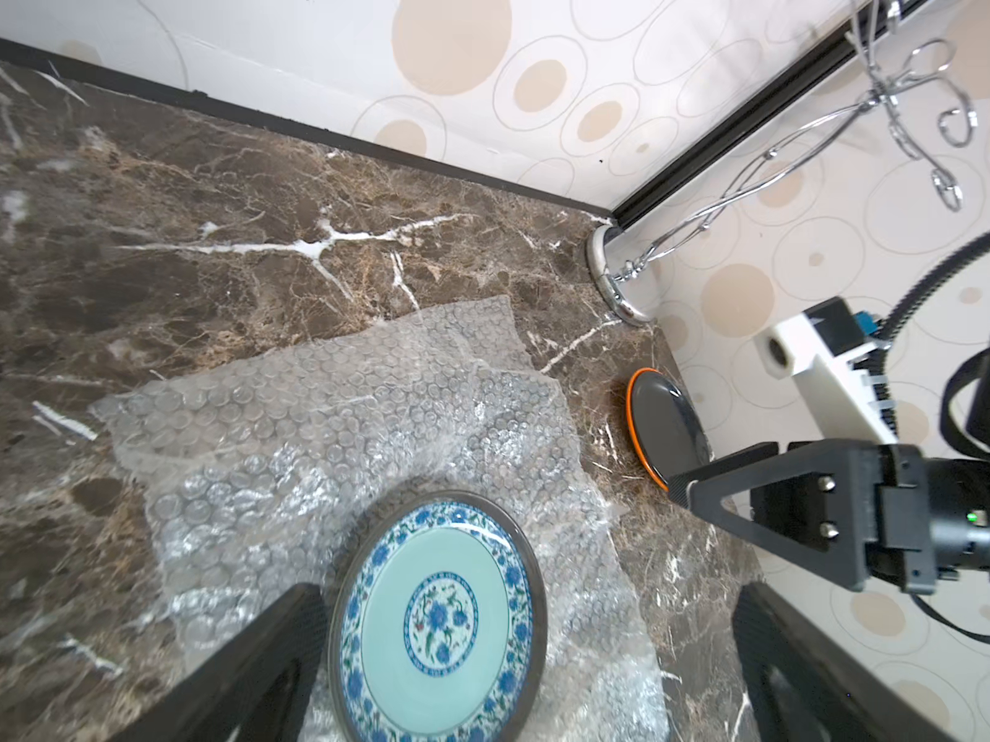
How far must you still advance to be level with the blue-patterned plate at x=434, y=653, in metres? 0.094
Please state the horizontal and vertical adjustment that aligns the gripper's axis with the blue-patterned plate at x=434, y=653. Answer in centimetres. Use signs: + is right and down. [-5.7, 17.6]
